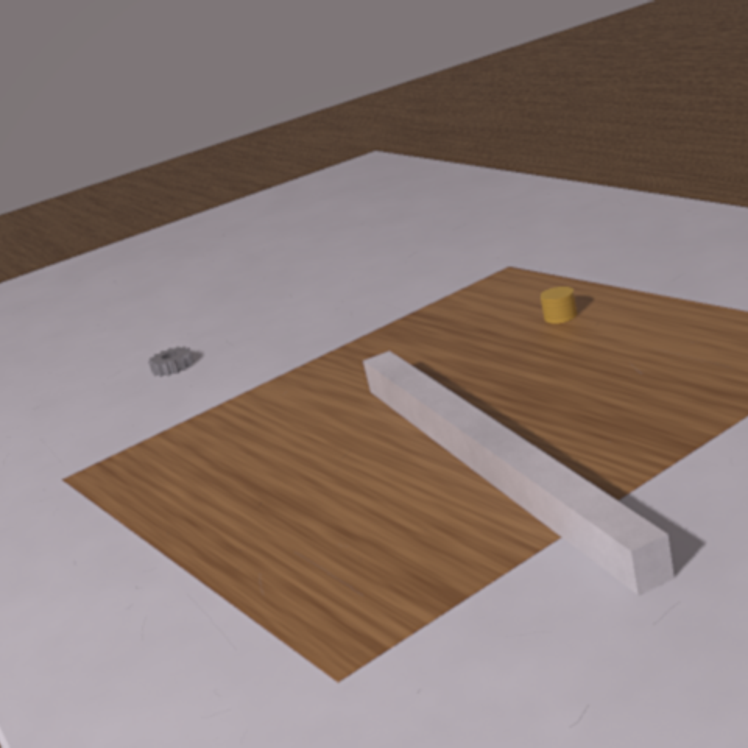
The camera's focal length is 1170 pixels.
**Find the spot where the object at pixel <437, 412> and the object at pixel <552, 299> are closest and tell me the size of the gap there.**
approx. 10.9 cm

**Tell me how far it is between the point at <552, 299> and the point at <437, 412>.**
approx. 16.0 cm

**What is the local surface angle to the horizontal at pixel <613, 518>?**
approx. 0 deg

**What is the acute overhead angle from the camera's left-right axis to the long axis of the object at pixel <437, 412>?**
approx. 67 deg

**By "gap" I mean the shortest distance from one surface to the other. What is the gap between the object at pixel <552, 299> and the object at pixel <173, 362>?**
approx. 24.7 cm

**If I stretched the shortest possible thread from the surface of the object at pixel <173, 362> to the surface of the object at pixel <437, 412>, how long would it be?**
approx. 16.7 cm

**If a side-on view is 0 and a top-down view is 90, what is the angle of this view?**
approx. 22 deg

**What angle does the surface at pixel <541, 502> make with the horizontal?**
approx. 90 deg

